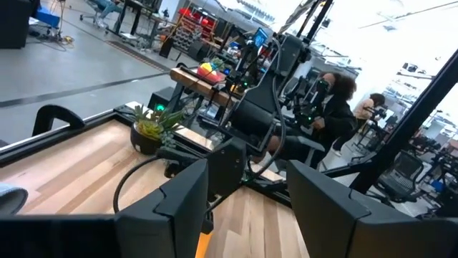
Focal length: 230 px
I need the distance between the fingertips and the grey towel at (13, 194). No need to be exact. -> Around 299mm.
